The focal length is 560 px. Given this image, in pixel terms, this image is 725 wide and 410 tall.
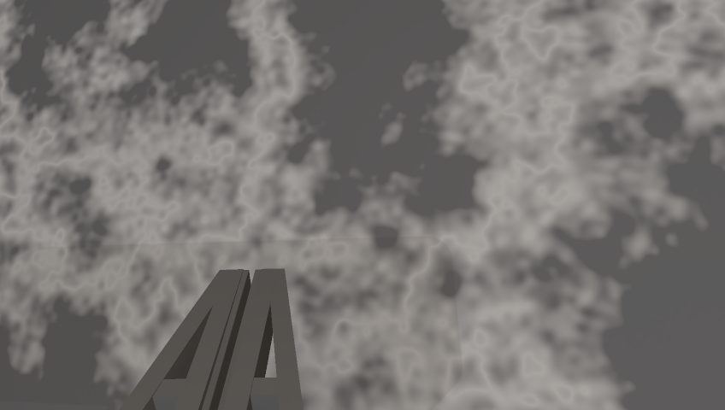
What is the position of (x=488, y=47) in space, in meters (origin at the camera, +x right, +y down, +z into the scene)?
(0.024, -0.030, 0.108)

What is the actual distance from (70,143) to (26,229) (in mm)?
22

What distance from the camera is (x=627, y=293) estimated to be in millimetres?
90

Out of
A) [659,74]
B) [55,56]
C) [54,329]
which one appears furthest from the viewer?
[55,56]

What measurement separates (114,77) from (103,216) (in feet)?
0.112

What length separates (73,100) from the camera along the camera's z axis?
0.133m

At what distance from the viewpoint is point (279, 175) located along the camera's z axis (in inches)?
4.45

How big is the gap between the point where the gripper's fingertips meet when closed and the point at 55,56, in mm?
85

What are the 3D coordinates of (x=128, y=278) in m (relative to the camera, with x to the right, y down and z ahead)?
(-0.049, 0.015, 0.117)

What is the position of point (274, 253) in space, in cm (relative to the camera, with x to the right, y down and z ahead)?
(-1.7, 0.9, 10.9)

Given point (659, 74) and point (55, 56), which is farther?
point (55, 56)

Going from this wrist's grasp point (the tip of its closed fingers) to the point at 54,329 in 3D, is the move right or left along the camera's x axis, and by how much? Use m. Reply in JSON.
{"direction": "left", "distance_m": 0.046}

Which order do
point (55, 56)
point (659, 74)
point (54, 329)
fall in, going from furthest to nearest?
1. point (55, 56)
2. point (54, 329)
3. point (659, 74)

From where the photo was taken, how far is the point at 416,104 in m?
0.109

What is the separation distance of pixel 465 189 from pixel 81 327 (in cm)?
8.4

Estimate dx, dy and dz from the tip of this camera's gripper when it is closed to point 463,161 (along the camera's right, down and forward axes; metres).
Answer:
(0.039, -0.022, 0.002)

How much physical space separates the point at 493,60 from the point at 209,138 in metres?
0.061

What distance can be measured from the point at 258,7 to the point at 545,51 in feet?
0.208

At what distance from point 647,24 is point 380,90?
0.164ft

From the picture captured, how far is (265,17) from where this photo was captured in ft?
0.407

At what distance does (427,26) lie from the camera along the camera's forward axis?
0.112 m

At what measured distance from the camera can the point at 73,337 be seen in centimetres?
11.7

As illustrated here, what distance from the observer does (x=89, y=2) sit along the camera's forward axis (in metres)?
0.140

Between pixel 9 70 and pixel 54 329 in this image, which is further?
pixel 9 70

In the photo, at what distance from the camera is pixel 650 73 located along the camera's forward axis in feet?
0.322
